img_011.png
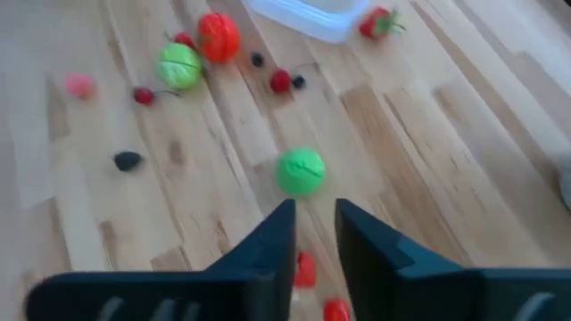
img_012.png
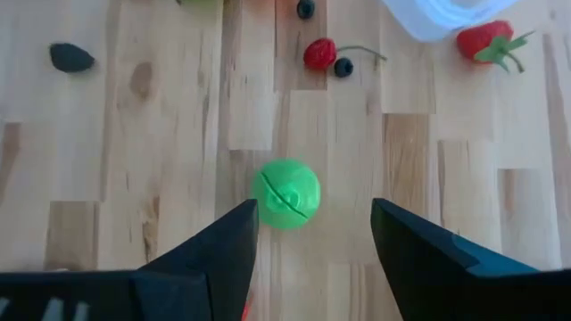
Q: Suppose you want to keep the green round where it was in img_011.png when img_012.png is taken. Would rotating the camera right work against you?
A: no
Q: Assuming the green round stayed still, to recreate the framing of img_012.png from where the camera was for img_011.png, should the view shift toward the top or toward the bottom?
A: toward the top
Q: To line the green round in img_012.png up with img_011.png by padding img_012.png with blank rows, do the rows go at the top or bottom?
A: bottom
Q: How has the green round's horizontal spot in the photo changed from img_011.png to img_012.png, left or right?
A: right
